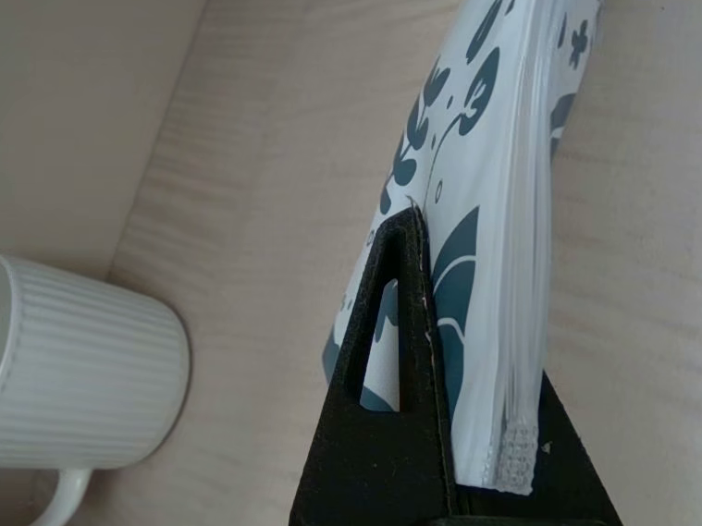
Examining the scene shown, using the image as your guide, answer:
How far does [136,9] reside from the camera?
38.6 cm

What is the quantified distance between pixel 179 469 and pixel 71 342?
8.6 centimetres

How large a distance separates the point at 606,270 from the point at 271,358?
15.5 cm

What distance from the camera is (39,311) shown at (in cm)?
25.0

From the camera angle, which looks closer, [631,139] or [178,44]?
[631,139]

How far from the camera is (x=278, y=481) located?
26.9 cm

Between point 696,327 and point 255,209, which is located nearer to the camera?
point 696,327

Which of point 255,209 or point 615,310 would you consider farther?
point 255,209

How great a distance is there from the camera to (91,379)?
0.27 m

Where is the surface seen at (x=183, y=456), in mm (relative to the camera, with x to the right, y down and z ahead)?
(-82, 95, 303)

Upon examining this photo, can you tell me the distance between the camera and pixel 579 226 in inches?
8.84

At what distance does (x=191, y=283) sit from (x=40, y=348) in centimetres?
9.8

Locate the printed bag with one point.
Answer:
(491, 187)

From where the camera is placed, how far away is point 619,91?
0.755 ft

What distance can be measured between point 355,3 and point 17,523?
0.33 metres

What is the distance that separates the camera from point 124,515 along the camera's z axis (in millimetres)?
315

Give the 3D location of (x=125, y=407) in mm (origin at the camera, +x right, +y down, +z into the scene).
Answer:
(-104, 66, 283)

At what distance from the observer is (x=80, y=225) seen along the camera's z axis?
1.232ft
